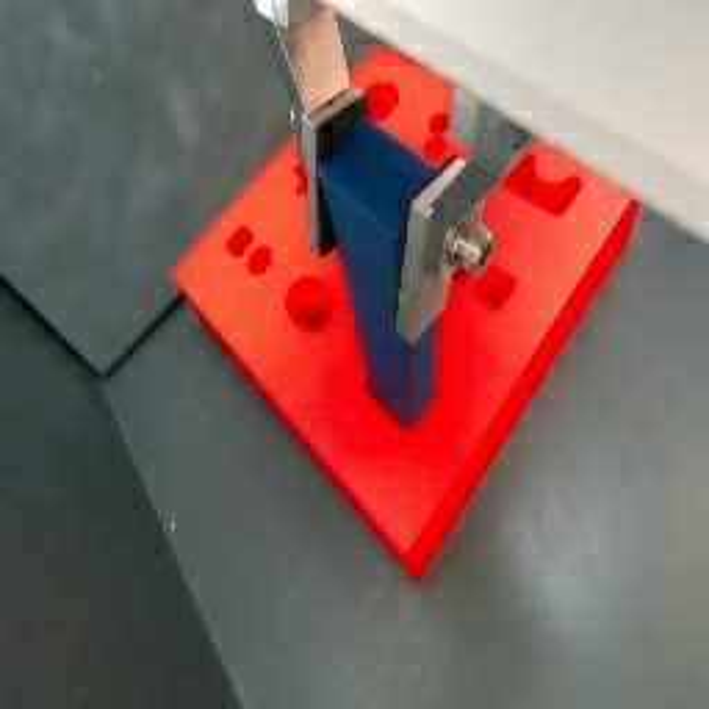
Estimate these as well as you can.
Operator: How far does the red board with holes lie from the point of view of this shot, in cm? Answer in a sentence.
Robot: The red board with holes appears at a camera distance of 27.4 cm.
